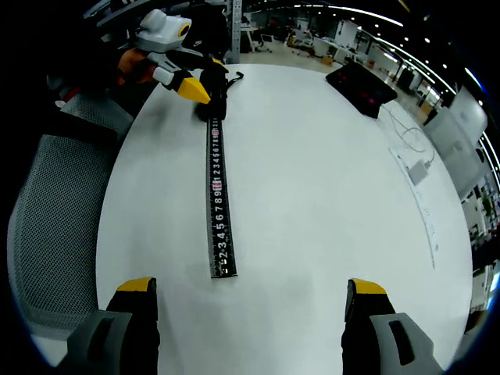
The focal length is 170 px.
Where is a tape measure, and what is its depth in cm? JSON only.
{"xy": [223, 263], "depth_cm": 14.7}
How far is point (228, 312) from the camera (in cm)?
13.5
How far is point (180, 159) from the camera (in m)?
0.21
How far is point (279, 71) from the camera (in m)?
0.38
